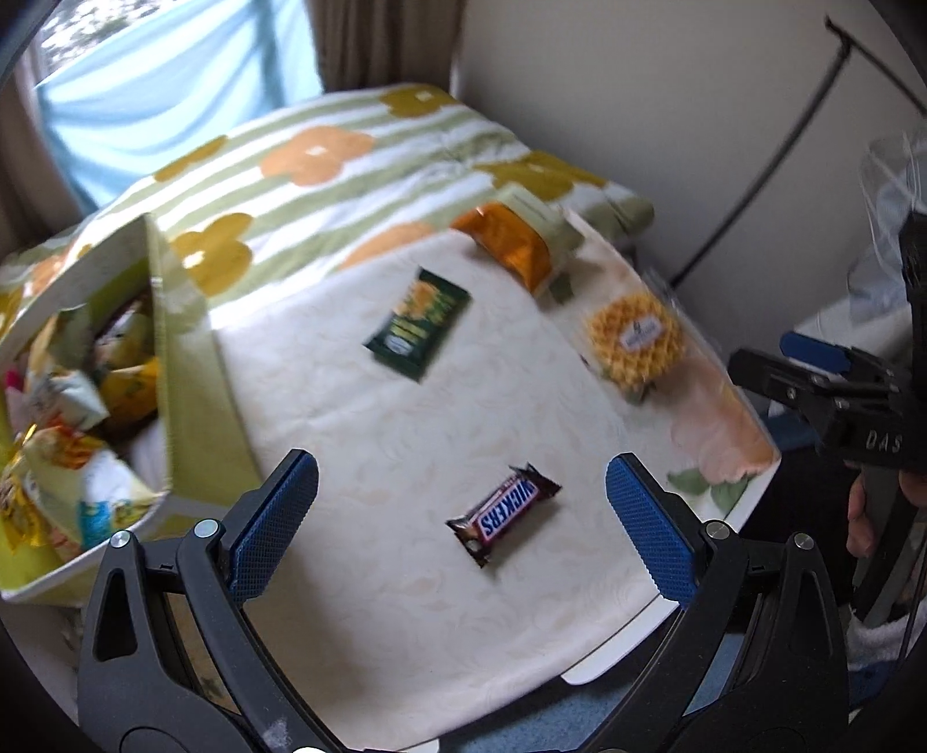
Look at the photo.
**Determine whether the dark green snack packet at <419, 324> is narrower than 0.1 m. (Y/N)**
Y.

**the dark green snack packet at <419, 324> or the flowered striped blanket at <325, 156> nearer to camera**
The dark green snack packet is nearer.

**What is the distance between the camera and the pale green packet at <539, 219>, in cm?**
About 32.4 cm.

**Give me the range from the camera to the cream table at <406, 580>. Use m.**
0.214 m or so.

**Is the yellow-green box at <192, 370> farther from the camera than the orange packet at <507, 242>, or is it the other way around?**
That's the orange packet.

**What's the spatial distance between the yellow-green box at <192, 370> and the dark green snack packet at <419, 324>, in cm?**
Estimated: 19.4 cm.

